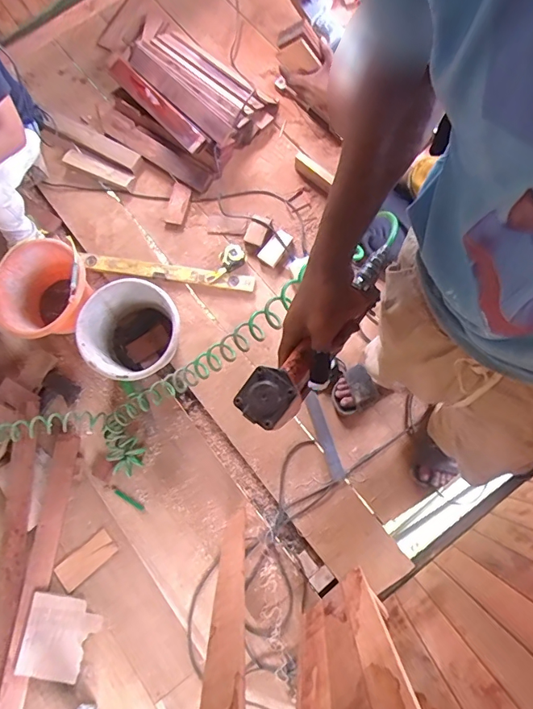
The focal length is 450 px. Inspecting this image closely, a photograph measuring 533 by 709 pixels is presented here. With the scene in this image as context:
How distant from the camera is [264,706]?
3.952 feet

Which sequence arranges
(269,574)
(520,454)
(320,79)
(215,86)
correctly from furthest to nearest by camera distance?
(215,86)
(269,574)
(320,79)
(520,454)

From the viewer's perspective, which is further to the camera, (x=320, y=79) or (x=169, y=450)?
(x=169, y=450)

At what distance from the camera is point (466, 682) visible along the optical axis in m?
0.74

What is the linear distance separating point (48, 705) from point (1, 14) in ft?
6.26

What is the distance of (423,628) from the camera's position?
969 millimetres

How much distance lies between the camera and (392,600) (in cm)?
117.3

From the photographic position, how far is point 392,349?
65.4cm

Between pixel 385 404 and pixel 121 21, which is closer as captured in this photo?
pixel 385 404

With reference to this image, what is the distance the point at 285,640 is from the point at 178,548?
374 millimetres

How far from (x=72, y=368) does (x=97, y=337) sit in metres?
0.19

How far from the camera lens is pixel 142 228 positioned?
141.9 centimetres

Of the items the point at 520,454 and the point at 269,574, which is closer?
the point at 520,454

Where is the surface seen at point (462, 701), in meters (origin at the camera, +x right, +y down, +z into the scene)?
(0.302, 0.536, 0.707)

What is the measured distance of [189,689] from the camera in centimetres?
120.4

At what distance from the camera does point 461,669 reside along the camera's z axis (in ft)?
2.55

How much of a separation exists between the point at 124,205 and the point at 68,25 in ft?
1.82

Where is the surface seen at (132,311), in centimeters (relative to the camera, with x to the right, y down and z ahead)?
(-40.4, -13.1, 135.2)

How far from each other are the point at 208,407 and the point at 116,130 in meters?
0.94

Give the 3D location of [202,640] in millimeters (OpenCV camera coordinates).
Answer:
(-174, 779, 1240)

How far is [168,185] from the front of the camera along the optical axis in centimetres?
145.6

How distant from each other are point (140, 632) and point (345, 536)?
0.61 m

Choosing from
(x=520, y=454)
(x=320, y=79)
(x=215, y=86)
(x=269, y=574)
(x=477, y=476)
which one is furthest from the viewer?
(x=215, y=86)
